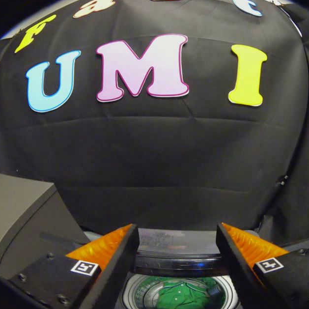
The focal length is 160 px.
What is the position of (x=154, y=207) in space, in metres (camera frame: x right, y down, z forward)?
(-0.003, 0.289, 0.738)

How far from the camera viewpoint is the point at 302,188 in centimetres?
48.3

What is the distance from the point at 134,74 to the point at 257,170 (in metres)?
0.710

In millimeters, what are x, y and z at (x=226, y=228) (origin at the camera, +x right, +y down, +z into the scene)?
(63, 77, 121)

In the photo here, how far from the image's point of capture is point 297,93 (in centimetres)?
46.6

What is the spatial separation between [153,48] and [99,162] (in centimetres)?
59.8

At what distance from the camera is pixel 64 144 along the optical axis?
0.691m

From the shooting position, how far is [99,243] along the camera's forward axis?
0.102m

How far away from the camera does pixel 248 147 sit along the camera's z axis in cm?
60.7

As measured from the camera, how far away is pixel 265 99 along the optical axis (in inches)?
20.70

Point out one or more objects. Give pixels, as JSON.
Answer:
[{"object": "open washing machine", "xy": [173, 257]}, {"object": "washing machine lid", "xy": [1, 213]}, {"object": "round drum", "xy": [144, 296]}, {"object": "green garment", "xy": [180, 299]}]

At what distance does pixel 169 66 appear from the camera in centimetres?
52.3

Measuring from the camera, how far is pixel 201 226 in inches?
29.57

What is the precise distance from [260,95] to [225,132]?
0.252 meters

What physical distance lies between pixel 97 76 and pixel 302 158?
0.986 metres

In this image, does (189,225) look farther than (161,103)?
Yes

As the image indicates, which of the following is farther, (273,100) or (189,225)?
(189,225)
